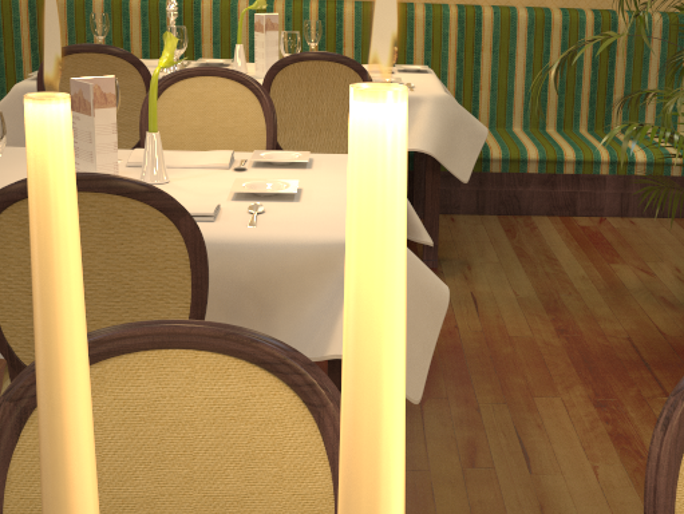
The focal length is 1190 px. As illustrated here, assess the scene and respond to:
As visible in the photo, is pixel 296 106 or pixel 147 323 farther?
pixel 296 106

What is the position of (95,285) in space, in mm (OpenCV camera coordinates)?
(-466, 55, 2334)

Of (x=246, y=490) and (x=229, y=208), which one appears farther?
(x=229, y=208)

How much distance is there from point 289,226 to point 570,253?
9.76ft

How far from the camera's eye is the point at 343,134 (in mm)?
4679

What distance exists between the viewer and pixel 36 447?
1.38 m

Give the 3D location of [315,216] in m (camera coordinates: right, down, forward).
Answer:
(-0.06, -0.09, 2.78)

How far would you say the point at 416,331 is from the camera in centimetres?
264

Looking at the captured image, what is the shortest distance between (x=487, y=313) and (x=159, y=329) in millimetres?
3238

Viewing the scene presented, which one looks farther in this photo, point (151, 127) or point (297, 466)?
point (151, 127)

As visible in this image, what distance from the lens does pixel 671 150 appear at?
614cm

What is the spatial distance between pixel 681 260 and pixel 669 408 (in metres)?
4.11

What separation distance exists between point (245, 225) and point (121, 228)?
452 mm

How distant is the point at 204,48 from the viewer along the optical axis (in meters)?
6.56

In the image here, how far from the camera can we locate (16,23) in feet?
21.5

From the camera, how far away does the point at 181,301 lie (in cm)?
235

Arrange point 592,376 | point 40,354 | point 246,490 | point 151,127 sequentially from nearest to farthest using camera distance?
point 40,354 → point 246,490 → point 151,127 → point 592,376

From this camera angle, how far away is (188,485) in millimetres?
1378

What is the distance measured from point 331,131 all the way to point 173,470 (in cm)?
338

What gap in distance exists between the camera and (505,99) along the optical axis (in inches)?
260

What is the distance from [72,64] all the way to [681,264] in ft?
8.94

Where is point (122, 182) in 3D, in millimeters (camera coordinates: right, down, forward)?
(-396, -135, 2219)

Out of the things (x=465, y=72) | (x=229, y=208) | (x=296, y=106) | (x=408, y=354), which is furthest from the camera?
(x=296, y=106)
